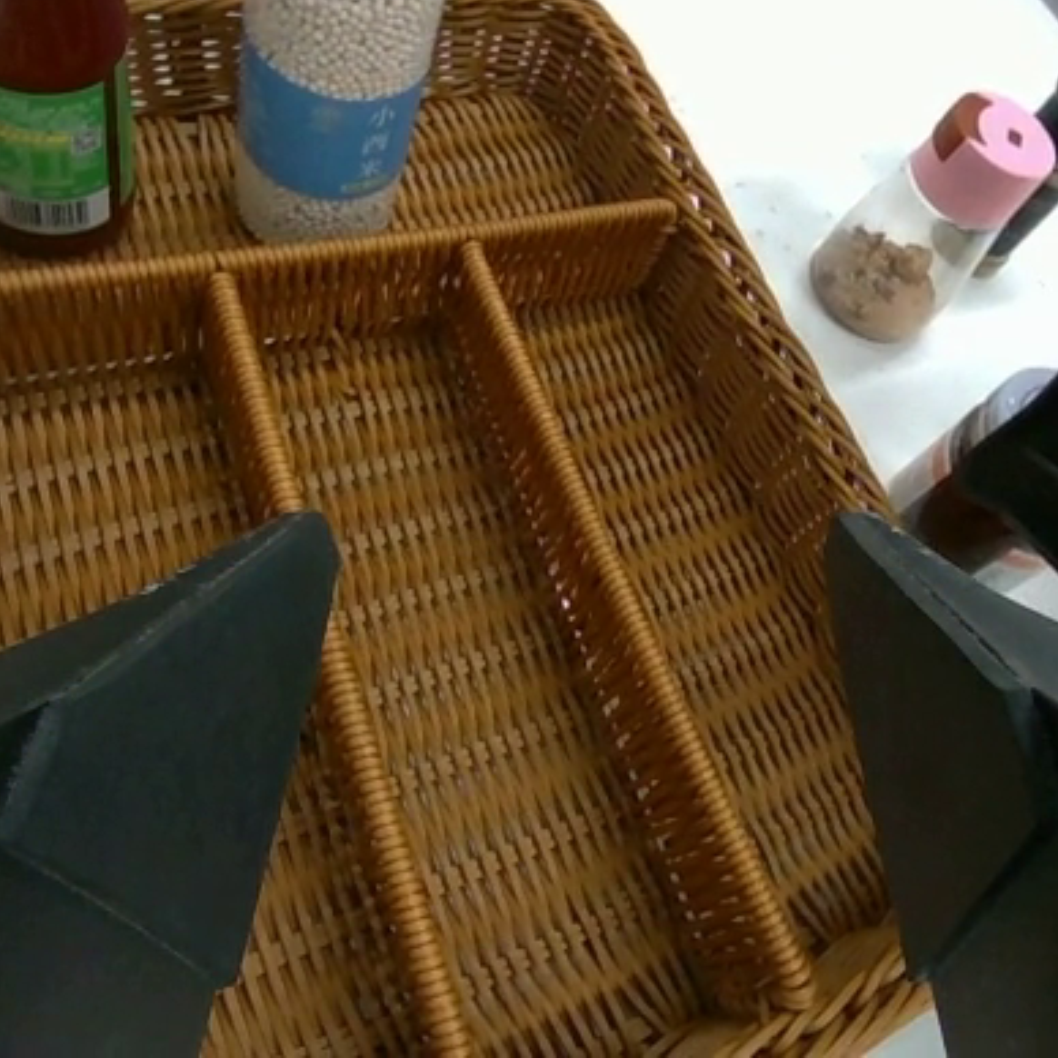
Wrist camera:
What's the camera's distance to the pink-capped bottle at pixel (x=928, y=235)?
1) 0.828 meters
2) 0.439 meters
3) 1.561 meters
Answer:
2
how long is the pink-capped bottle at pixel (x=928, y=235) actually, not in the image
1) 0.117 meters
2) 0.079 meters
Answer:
1
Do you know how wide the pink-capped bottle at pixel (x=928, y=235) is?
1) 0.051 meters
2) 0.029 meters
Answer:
1
